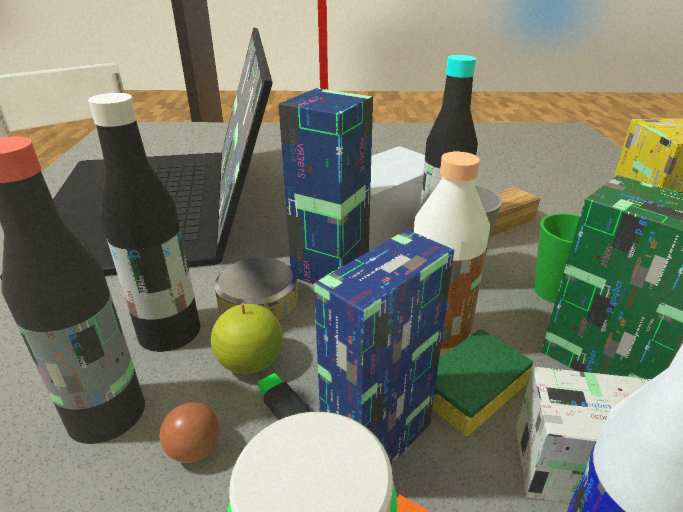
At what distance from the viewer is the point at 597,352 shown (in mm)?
428

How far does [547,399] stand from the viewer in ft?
1.10

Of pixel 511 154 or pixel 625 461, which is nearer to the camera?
pixel 625 461

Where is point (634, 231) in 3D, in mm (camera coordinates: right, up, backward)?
(222, 19, -366)

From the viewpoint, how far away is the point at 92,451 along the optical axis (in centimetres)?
38.9

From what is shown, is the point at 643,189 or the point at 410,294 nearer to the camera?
the point at 410,294

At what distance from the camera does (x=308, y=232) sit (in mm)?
536

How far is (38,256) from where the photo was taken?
31.6cm

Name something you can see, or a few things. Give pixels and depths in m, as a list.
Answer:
- can (258, 286): 0.510 m
- ball (189, 432): 0.357 m
- box (326, 179): 0.490 m

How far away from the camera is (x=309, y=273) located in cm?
56.6

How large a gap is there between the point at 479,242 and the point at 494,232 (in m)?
0.28

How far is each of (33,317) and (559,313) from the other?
1.352 feet

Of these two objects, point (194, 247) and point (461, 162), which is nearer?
point (461, 162)

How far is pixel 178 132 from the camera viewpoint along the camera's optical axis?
1.02 m

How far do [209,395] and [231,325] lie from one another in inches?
2.57

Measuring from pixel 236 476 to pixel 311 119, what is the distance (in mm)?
340

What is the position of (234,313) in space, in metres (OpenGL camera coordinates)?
(-0.093, -0.050, -0.437)

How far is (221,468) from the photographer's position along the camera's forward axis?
374 millimetres
